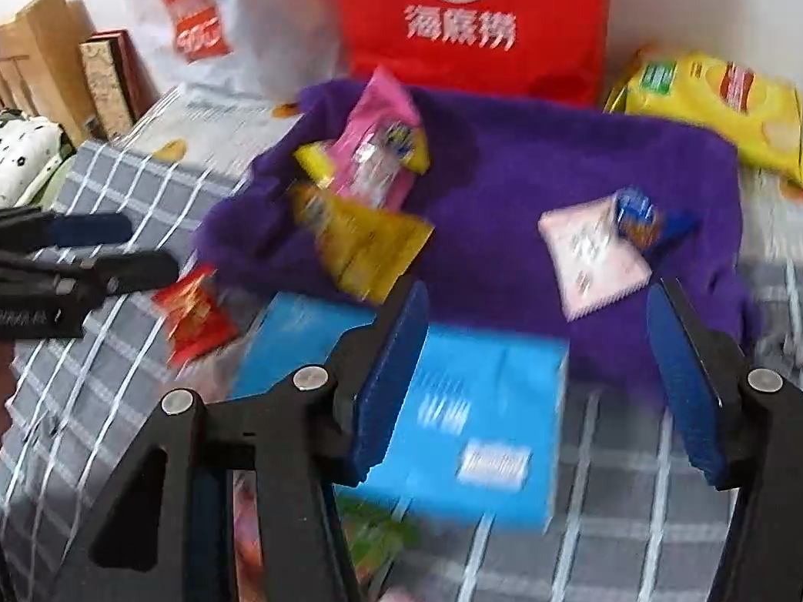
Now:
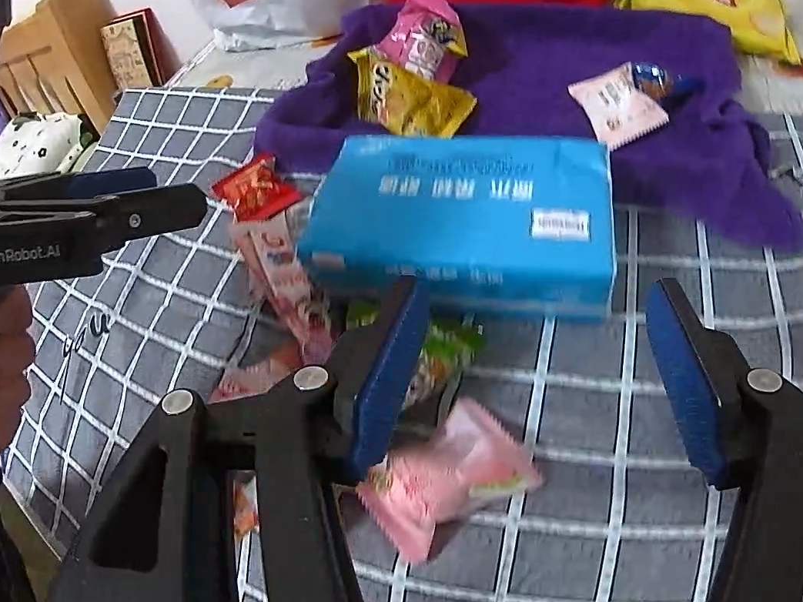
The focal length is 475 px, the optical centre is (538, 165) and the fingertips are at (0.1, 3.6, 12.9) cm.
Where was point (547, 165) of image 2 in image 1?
[488, 378]
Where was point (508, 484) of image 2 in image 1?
out of view
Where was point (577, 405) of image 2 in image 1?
out of view
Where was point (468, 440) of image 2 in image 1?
out of view
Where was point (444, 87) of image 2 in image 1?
[394, 217]
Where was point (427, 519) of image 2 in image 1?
out of view
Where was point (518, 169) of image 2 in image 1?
[453, 385]
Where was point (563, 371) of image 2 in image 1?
[496, 570]
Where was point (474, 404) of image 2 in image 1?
[403, 594]
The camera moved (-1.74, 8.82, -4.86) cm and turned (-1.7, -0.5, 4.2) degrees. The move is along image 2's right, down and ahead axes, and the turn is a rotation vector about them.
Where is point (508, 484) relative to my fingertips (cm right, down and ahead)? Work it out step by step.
In image 1: out of view, so can't triangulate
Depth by eye ≈ 16.7 cm
Right of the camera ≈ -1.2 cm
Down from the camera ≈ 13.4 cm
Offset = (right, down, depth) - fingertips = (-1.2, 13.4, 16.7) - (0.1, 3.6, 12.9) = (-1.3, 9.8, 3.8) cm
Between the fingers? no
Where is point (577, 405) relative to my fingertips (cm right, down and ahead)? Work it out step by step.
In image 1: out of view, so can't triangulate
Depth by eye ≈ 20.4 cm
Right of the camera ≈ 1.9 cm
Down from the camera ≈ 11.3 cm
Offset = (right, down, depth) - fingertips = (1.9, 11.3, 20.4) - (0.1, 3.6, 12.9) = (1.8, 7.7, 7.5) cm
Between the fingers? no
